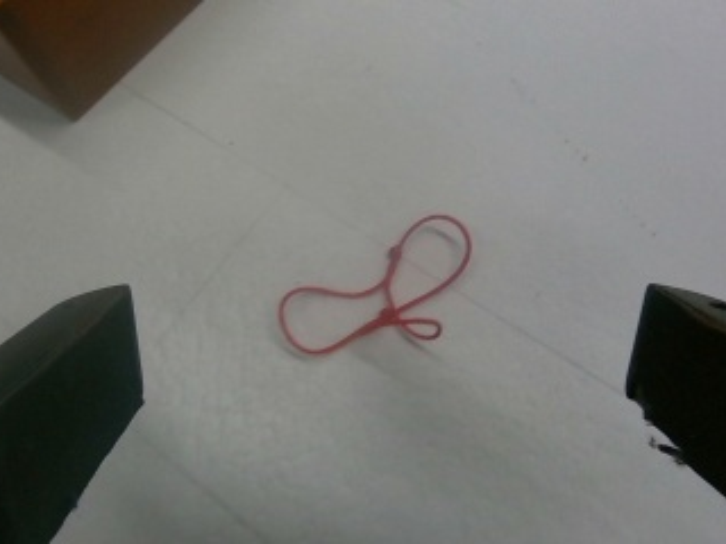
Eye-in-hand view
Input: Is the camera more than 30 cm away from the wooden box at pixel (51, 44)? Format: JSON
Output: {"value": false}
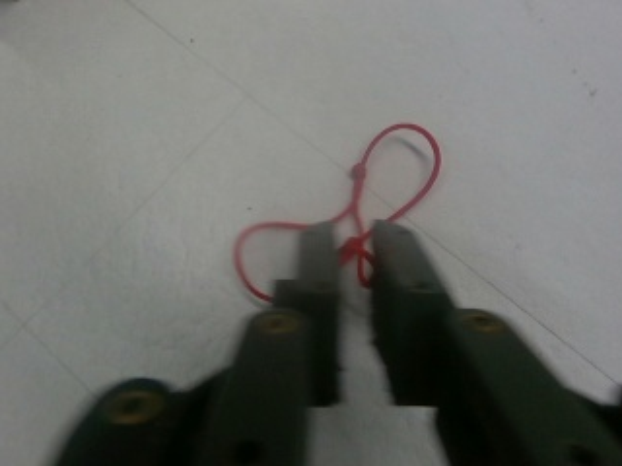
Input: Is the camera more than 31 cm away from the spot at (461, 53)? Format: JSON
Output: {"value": false}
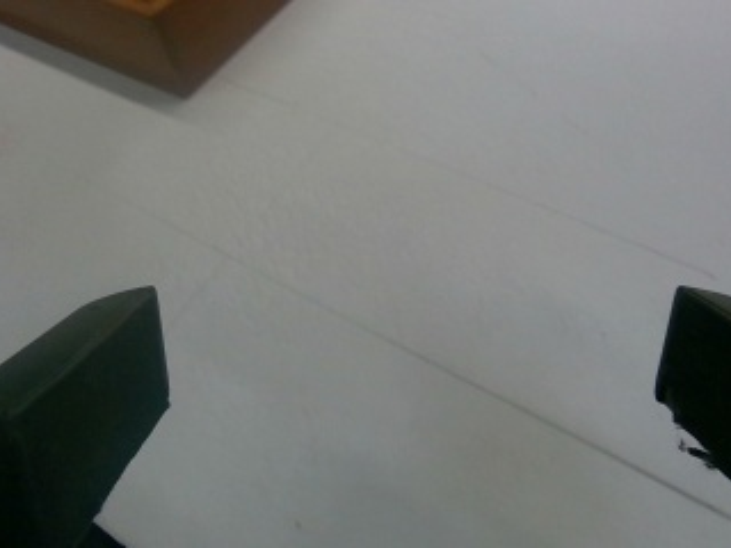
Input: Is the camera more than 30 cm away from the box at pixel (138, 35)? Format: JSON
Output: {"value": false}
